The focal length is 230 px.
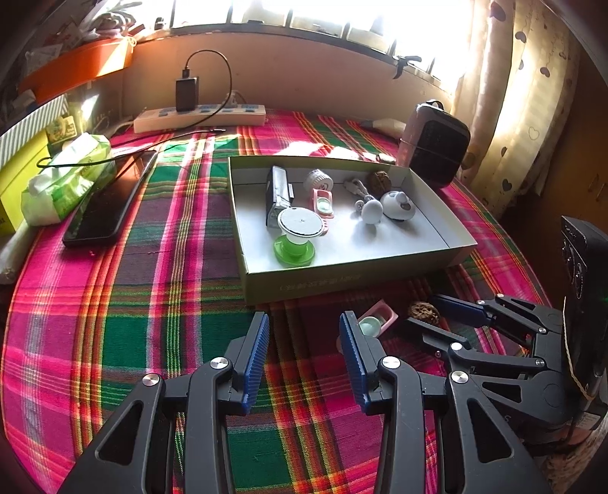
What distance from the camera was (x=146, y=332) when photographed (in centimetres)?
12.2

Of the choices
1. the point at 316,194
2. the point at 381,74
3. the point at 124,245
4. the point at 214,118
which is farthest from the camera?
the point at 381,74

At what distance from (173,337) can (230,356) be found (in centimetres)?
7.0

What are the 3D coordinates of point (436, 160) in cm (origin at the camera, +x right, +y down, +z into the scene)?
(20.9, -15.5, 30.4)

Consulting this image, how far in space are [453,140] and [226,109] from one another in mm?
391

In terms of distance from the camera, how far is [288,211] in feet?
0.557

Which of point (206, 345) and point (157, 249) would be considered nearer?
point (206, 345)

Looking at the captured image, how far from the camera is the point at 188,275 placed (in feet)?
0.513

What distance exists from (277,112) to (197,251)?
1.430 ft

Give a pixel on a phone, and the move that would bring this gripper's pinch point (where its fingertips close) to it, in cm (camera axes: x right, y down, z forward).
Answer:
[108, 201], offset (-20.4, -9.5, 4.7)

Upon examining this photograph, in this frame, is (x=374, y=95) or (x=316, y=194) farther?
(x=374, y=95)

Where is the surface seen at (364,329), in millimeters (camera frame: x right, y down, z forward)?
(37, 43, 134)

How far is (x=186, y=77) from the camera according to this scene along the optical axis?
0.944ft

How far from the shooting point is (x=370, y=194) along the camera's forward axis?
0.889 ft

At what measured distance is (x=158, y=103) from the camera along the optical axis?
1.259 feet

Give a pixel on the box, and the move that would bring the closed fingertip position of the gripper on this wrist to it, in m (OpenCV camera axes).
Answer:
(342, 281), offset (0.027, -0.019, 0.030)

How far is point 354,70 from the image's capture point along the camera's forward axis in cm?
43.3

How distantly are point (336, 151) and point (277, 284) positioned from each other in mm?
289

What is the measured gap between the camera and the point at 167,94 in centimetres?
37.7

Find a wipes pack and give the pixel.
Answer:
(65, 182)

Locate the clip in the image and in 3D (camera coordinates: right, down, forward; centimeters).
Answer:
(374,323), at (4.4, 4.1, 13.8)
